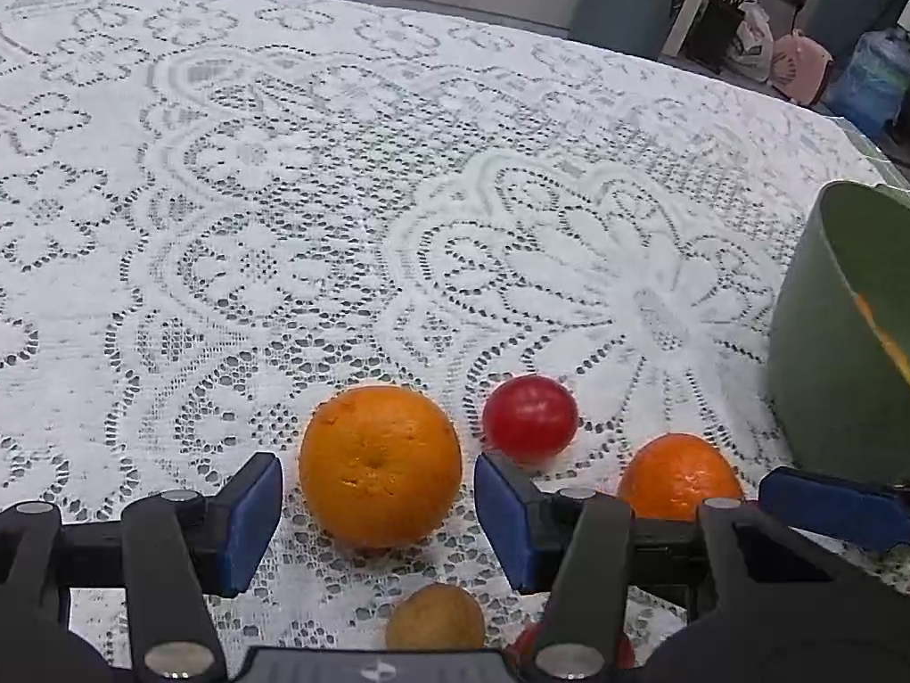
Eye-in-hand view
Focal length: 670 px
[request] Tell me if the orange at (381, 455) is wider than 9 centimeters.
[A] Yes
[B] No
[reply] [B] No
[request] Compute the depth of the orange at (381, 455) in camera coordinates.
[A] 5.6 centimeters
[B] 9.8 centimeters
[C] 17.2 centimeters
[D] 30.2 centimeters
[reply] [C] 17.2 centimeters
